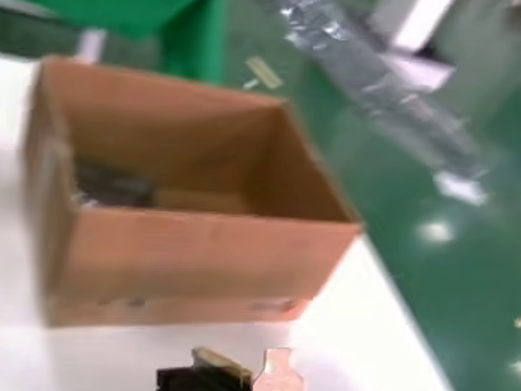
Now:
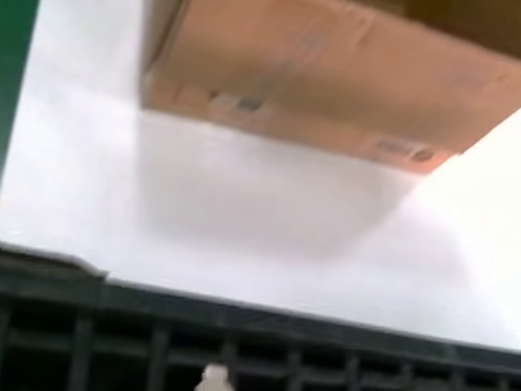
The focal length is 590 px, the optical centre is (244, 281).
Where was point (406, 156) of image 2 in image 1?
[275, 310]
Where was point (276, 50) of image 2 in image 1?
[147, 258]
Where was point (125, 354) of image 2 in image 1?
out of view
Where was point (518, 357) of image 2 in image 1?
out of view
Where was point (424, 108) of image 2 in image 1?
[274, 271]
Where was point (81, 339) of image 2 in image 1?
out of view
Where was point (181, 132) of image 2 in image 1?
[85, 338]
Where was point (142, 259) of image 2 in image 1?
out of view
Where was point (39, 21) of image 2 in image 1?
out of view
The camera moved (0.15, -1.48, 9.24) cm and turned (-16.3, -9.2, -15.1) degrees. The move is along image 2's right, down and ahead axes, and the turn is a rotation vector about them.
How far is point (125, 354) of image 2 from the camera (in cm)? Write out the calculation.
Same point in image 1: out of view, so can't triangulate
Estimated depth ≈ 29.6 cm
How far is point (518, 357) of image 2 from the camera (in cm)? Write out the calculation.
Same point in image 1: out of view, so can't triangulate
Estimated depth ≈ 37.2 cm
